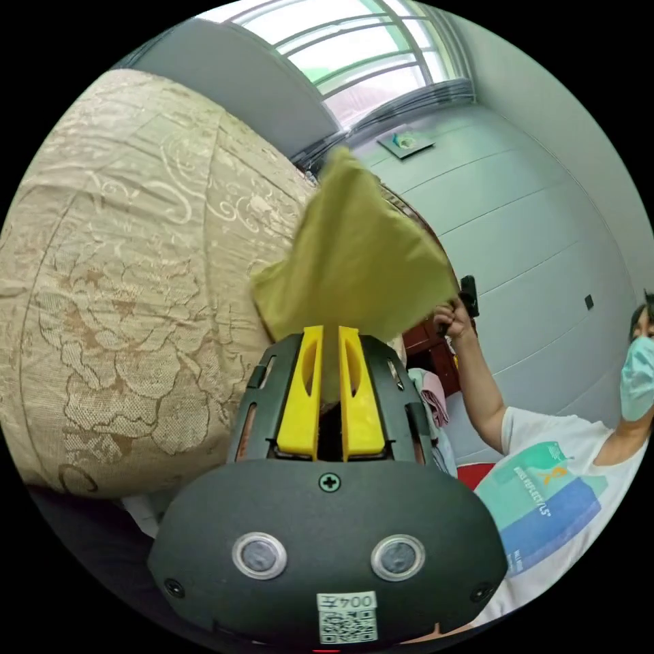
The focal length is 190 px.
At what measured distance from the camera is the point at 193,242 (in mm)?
308

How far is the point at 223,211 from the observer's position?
42.6 centimetres

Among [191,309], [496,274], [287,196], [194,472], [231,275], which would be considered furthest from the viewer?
[496,274]

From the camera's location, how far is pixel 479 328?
1500mm

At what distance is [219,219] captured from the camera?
0.401 metres

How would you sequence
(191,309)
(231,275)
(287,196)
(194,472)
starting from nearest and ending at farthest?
(194,472)
(191,309)
(231,275)
(287,196)

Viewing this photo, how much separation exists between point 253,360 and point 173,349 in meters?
0.142

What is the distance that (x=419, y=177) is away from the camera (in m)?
1.751

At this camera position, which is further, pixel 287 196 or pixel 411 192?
pixel 411 192

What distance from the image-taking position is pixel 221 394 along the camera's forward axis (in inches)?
9.93

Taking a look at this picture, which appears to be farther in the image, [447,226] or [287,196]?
[447,226]

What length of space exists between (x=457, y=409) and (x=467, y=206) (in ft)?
6.970

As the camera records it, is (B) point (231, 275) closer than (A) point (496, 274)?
Yes

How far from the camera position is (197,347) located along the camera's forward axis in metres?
0.248

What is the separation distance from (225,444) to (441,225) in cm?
235.8

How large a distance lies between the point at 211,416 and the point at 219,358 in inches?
3.53

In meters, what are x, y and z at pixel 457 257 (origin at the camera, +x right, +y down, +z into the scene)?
(1.276, -0.750, 1.596)

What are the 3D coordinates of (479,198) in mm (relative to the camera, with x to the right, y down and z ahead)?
(1643, -1479, 1408)

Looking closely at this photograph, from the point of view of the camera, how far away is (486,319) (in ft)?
4.817

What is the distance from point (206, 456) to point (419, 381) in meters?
1.259

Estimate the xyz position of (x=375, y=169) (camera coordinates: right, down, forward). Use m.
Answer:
(0.620, -2.251, 2.044)

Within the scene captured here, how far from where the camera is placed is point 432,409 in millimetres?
1097

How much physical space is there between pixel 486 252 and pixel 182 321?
2289 millimetres
